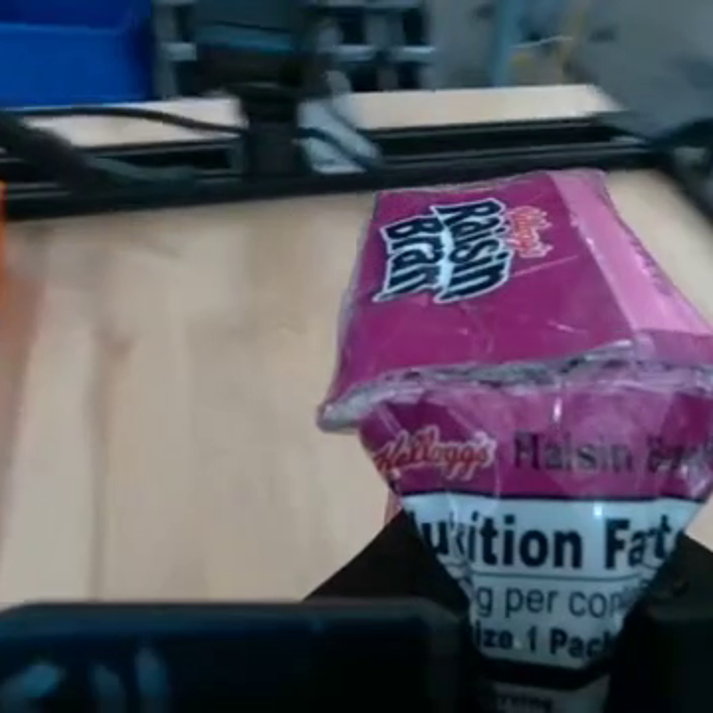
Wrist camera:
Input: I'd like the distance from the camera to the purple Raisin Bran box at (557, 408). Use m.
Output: 0.064 metres
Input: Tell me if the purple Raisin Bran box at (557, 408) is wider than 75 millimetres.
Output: No
